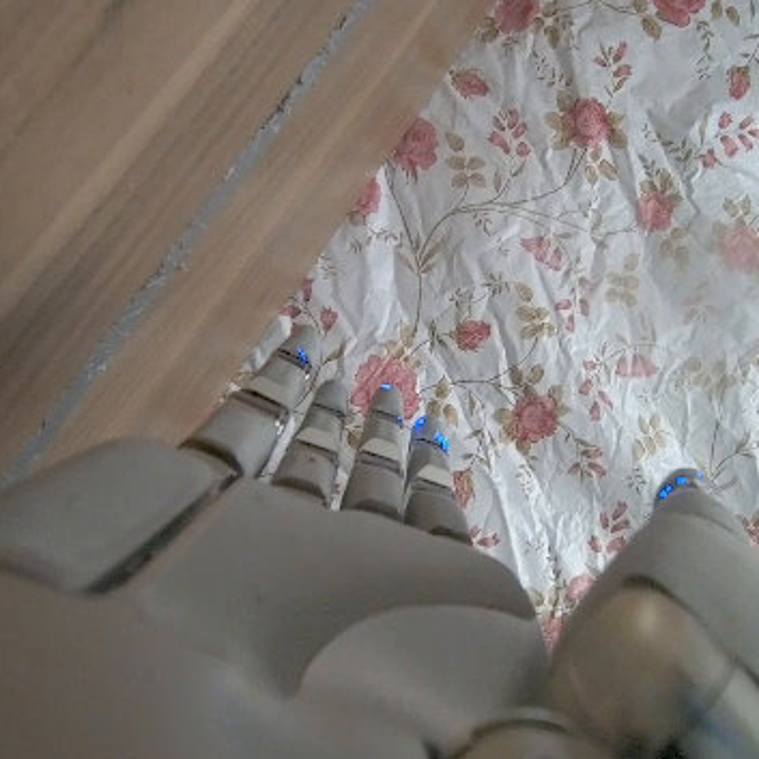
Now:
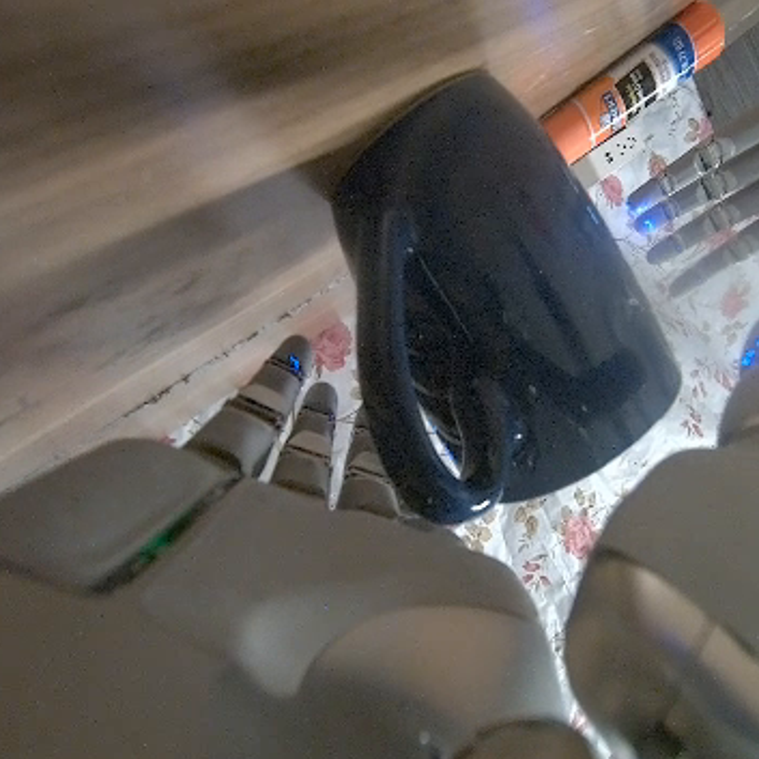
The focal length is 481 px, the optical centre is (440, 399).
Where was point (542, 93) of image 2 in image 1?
out of view
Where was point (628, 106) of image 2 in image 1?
out of view
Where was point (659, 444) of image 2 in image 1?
out of view
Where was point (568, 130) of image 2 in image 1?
out of view
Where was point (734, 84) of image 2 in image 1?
out of view
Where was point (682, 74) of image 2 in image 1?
out of view
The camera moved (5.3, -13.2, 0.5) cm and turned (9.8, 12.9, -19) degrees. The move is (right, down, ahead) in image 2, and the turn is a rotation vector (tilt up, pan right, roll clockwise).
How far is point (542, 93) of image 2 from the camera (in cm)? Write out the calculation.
Same point in image 1: out of view, so can't triangulate
Depth by eye ≈ 21.4 cm
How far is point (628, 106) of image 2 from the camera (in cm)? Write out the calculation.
Same point in image 1: out of view, so can't triangulate
Depth by eye ≈ 25.6 cm
